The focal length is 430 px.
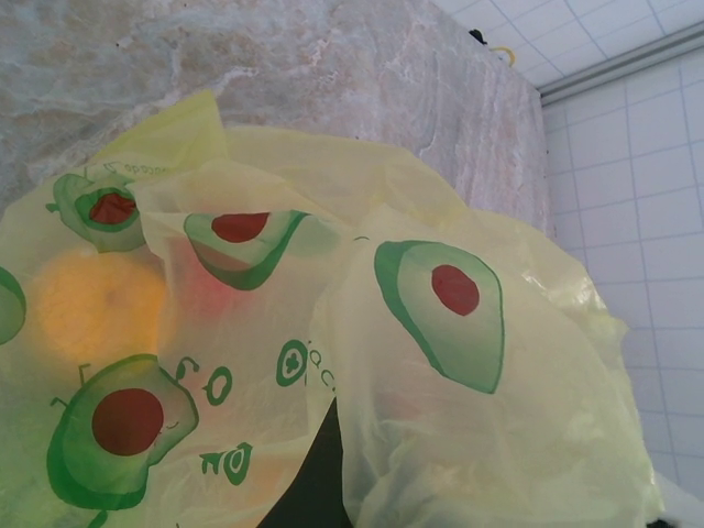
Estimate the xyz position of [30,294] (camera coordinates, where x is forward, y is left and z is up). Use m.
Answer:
(0.183, 0.138, -0.012)

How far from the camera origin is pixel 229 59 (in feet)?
1.027

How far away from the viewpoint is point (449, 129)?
526 mm

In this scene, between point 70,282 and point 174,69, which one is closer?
point 70,282

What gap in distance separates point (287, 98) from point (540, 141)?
1.820 feet

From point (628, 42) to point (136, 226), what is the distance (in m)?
0.804

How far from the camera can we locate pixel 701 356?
0.642 m

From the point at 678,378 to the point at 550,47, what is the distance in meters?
0.559

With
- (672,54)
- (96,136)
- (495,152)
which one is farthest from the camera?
(672,54)

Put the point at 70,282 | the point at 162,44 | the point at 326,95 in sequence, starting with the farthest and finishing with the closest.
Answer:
1. the point at 326,95
2. the point at 162,44
3. the point at 70,282

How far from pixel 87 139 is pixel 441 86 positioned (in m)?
0.413

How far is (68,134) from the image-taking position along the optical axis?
0.233 m

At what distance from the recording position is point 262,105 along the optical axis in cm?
32.9

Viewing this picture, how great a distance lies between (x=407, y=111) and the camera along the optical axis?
1.531 ft

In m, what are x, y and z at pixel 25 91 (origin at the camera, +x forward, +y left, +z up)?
(0.222, 0.169, 0.091)

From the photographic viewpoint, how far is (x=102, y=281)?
0.199m

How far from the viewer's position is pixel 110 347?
0.635 feet

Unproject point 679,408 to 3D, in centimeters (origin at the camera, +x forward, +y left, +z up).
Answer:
(65.8, -50.7, -22.0)

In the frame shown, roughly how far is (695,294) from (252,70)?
711mm

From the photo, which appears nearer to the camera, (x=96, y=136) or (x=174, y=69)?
(x=96, y=136)

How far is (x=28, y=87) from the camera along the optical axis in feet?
0.731

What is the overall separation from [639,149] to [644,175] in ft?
0.150

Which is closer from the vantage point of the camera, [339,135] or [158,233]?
[158,233]
